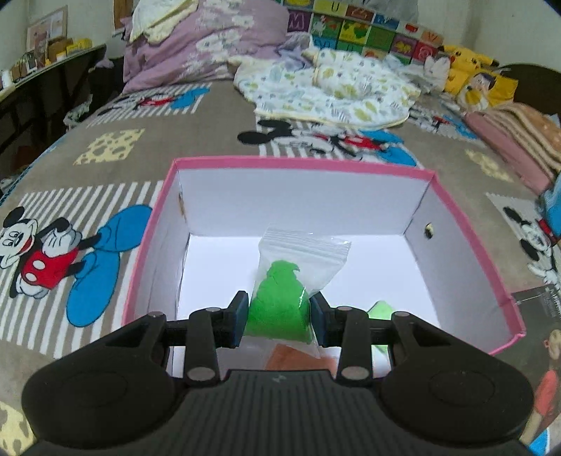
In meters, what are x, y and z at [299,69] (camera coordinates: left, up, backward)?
(-0.075, 0.581, -0.798)

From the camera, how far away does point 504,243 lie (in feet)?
1.172

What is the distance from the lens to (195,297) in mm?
255

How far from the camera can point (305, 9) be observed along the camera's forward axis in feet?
3.403

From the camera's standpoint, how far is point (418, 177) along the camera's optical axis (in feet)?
0.865

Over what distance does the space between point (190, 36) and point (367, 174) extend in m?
0.904

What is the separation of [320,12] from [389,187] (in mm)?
1407

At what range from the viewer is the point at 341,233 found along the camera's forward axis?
324mm

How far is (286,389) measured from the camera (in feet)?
0.179

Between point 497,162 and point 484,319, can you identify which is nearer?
point 484,319

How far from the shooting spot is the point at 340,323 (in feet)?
0.322

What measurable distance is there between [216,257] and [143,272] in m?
0.132

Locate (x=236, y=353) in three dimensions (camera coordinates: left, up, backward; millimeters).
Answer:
(38, -108, -219)

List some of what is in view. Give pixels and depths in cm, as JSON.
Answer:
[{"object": "Mickey Mouse blanket", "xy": [116, 165], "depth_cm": 42.0}, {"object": "open pink box", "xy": [466, 225], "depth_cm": 20.8}]

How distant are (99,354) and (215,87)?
886mm

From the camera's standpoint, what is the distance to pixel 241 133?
0.520 metres

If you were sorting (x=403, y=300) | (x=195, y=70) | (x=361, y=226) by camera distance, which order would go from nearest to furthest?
(x=403, y=300) → (x=361, y=226) → (x=195, y=70)
